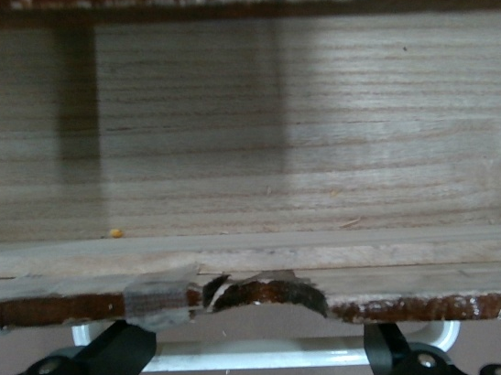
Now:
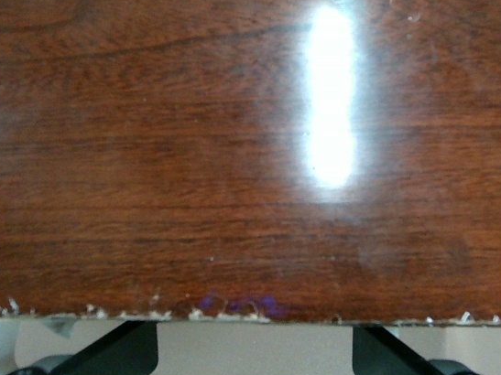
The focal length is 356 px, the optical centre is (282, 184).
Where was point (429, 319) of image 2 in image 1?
moved
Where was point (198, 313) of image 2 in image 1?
moved
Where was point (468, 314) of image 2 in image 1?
moved
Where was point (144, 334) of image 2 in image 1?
on the gripper
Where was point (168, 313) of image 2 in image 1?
moved
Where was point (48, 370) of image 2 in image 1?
on the gripper
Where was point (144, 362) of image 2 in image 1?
on the gripper
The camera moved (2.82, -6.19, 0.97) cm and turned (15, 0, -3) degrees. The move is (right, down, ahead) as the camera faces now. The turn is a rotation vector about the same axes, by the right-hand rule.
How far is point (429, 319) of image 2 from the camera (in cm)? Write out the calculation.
Match in image 1: it moved, so can't triangulate
Depth by eye ≈ 9.2 cm
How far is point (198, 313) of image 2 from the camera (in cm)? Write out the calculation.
Match in image 1: it moved, so can't triangulate
Depth by eye ≈ 9.2 cm
